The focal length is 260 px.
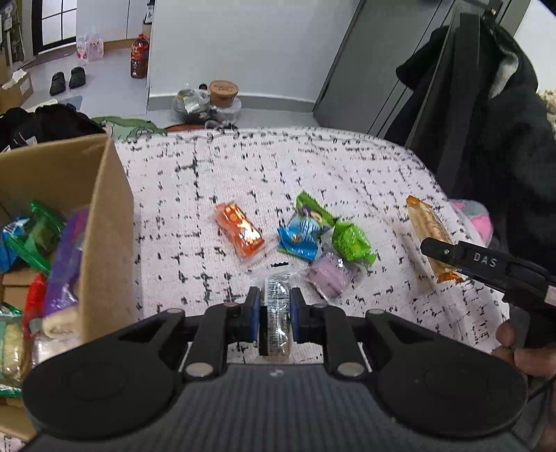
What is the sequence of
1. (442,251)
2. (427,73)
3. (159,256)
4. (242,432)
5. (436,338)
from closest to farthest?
(242,432)
(436,338)
(442,251)
(159,256)
(427,73)

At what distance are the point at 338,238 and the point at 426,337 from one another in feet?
0.530

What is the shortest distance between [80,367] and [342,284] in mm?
202

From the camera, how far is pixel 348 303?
0.234 m

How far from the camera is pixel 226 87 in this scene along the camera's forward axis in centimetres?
102.0

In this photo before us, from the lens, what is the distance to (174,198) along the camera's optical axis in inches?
9.91

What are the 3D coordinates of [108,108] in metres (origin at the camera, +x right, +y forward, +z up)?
(-0.848, 1.002, 0.631)

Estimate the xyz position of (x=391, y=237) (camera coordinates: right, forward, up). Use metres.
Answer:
(0.131, 0.273, -0.006)

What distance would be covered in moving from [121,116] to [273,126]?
30.05 inches

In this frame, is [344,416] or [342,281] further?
[342,281]

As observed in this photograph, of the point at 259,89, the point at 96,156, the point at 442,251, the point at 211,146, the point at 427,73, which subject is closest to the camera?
the point at 96,156

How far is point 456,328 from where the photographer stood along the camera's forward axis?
0.228m

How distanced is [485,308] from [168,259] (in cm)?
36.8

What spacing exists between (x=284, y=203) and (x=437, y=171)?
0.269 metres

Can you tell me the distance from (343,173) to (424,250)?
0.163 metres

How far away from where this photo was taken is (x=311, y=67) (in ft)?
3.790

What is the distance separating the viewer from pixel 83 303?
0.300 feet

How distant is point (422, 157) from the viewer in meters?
0.405

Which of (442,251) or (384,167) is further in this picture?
(384,167)

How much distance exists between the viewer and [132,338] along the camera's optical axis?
0.241 feet

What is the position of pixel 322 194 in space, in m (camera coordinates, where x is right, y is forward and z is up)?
(0.054, 0.293, 0.044)

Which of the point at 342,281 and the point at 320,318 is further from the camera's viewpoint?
the point at 342,281

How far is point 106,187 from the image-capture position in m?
0.140
